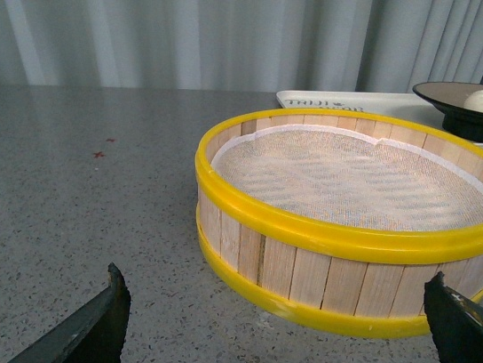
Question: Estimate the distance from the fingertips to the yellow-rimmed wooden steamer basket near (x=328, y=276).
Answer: 3in

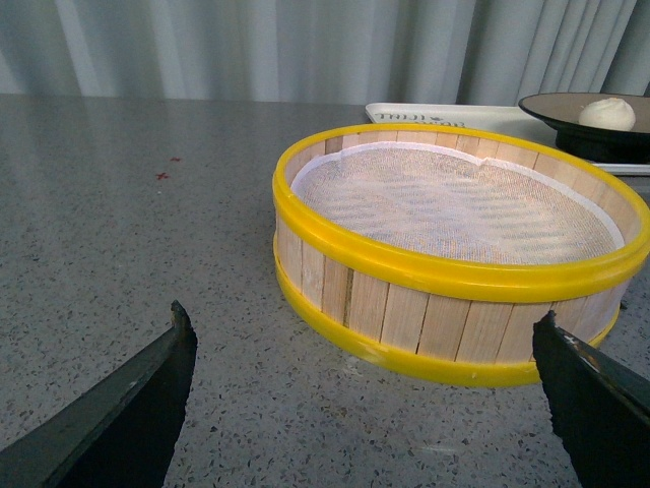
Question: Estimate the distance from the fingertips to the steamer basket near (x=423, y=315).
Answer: 3in

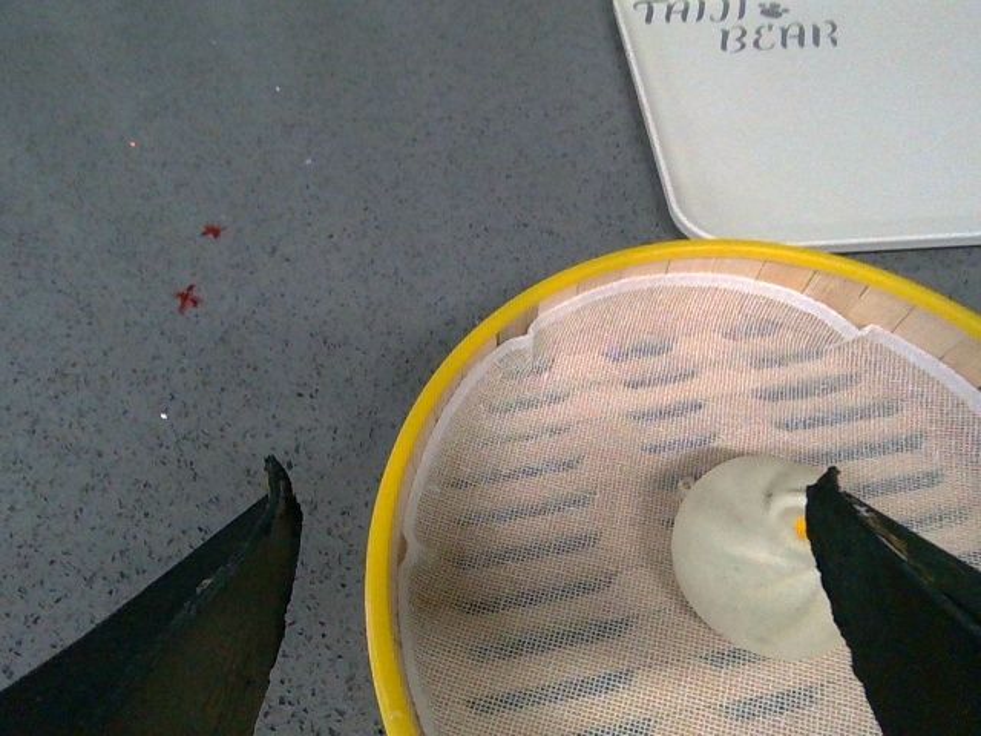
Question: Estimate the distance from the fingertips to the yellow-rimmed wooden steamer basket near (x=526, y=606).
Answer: 4in

